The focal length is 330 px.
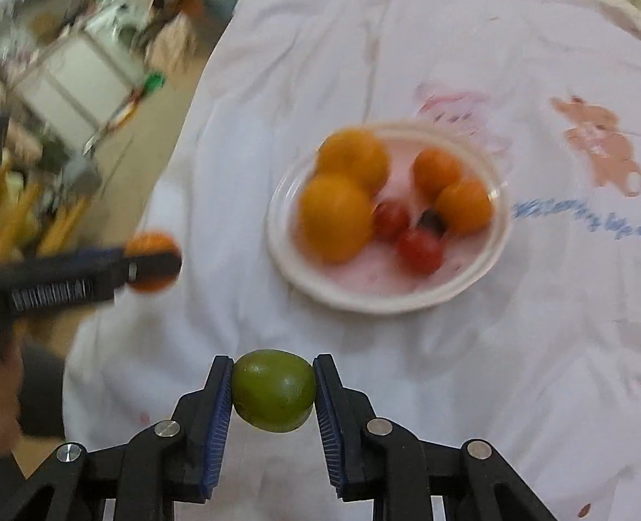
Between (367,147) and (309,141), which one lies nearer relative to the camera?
(367,147)

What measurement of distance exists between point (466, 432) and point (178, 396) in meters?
0.204

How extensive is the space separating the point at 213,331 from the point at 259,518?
147 millimetres

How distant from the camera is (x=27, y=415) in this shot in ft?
0.856

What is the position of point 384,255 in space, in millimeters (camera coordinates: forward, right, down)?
(259, 50, -4)

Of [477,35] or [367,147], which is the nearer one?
[367,147]

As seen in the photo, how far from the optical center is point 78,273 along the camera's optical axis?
0.114m

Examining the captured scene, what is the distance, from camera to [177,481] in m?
0.059

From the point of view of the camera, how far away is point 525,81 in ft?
0.993

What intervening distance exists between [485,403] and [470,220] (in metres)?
0.124

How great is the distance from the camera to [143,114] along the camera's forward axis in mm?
1898

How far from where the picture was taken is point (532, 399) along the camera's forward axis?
0.164 metres

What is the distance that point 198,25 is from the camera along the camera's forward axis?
0.438m

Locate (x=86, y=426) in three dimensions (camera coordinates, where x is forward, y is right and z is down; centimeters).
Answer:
(21.8, -20.6, 14.9)

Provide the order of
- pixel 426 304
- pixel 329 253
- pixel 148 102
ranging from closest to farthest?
1. pixel 426 304
2. pixel 329 253
3. pixel 148 102

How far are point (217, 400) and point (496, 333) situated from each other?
0.179 metres

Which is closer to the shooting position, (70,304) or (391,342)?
(70,304)

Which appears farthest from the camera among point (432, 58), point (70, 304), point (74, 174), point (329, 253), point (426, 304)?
point (74, 174)

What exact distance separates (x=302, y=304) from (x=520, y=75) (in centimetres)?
37.4

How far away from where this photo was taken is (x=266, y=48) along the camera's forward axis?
441 mm

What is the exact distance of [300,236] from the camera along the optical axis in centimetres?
27.9

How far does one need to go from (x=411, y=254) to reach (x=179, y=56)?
0.797m

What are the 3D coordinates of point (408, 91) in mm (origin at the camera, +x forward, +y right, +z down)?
(351, 109, -199)
